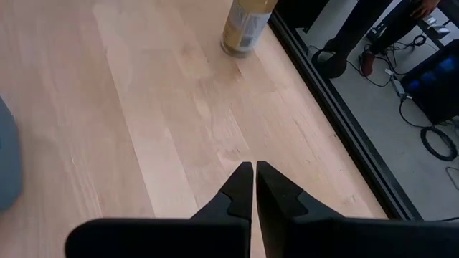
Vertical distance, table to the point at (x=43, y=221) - 0 mm.
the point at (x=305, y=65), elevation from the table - 17 mm.
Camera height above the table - 277 mm.
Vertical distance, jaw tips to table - 179 mm.
